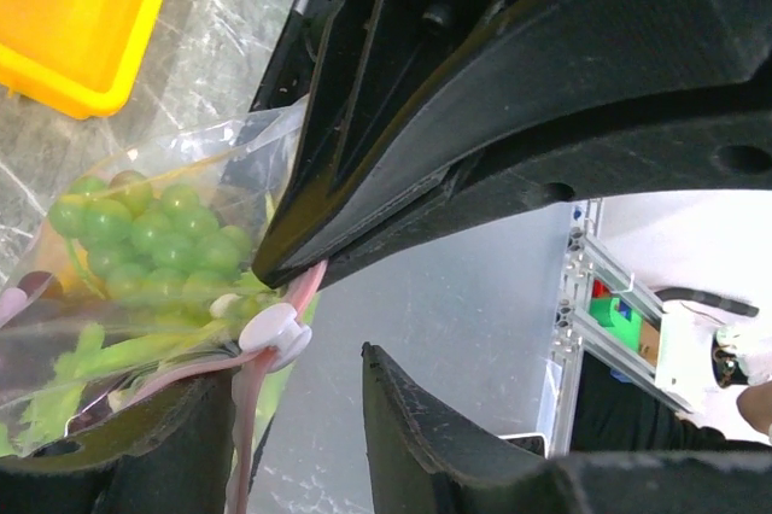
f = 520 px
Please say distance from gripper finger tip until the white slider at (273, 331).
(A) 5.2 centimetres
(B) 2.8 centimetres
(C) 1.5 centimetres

(B)

